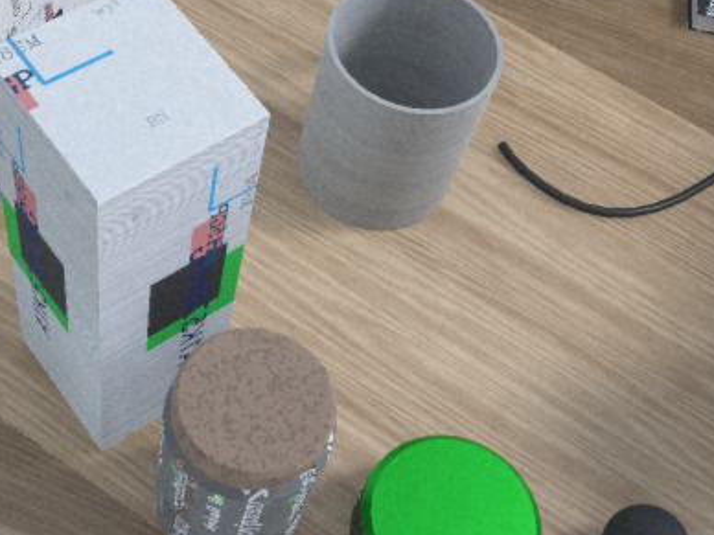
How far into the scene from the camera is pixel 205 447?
1.368 feet

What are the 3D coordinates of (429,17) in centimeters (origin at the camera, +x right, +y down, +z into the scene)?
(3.7, -13.2, 61.1)

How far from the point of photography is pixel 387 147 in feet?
1.88

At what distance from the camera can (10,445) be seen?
531 millimetres

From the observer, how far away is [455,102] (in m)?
0.64

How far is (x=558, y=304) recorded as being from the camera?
2.074 ft

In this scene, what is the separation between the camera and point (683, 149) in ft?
2.32

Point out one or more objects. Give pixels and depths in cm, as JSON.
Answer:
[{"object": "jar", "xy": [241, 447], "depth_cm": 42.0}, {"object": "box", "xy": [122, 197], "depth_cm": 36.3}, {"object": "mug", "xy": [407, 65], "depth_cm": 64.4}]

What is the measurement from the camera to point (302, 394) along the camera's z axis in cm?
43.6

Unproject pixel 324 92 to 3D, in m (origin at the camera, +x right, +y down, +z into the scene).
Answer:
(-0.017, -0.088, 0.576)

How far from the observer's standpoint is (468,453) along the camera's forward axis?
0.54m
